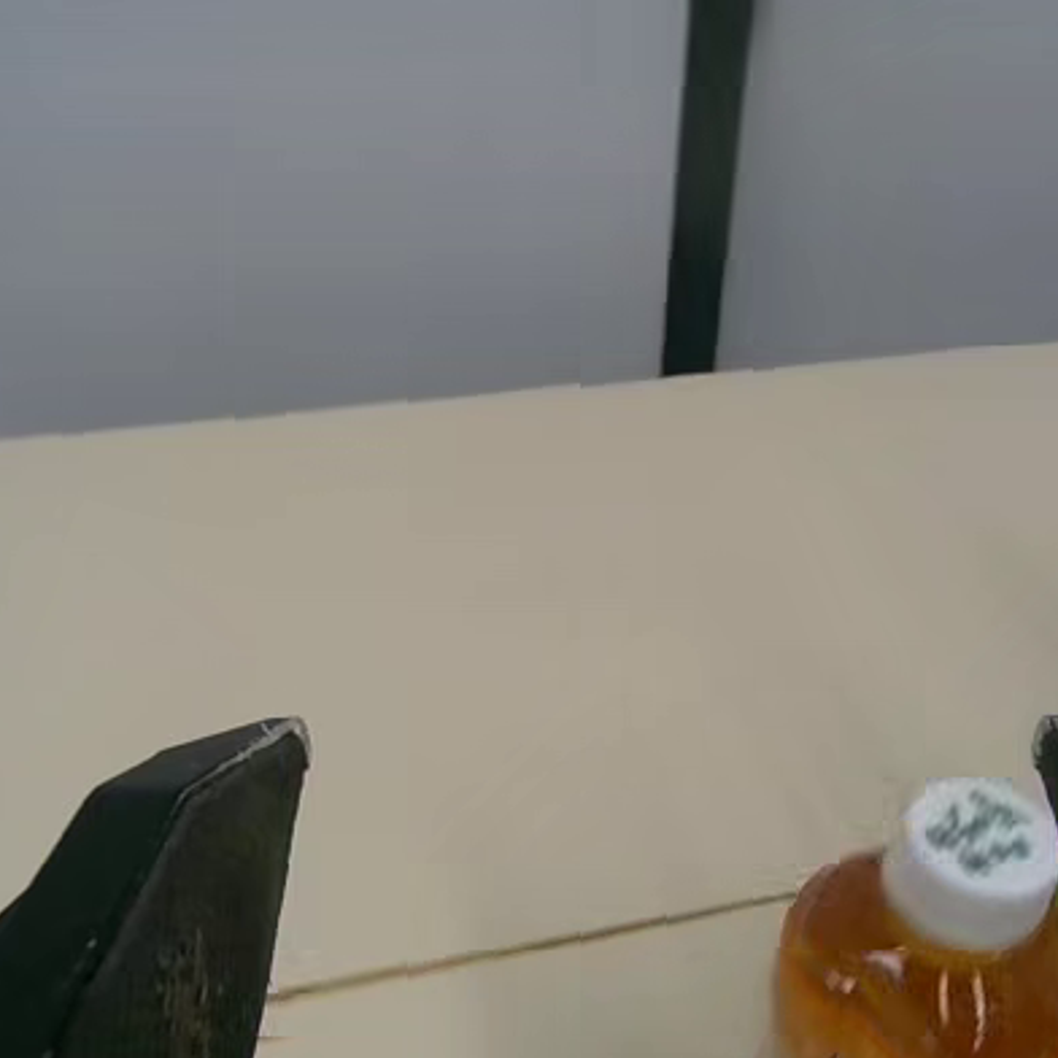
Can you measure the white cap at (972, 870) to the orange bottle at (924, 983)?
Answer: 2.8 cm
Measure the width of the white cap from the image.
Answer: 2.7 cm
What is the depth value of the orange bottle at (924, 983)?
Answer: 20.3 cm
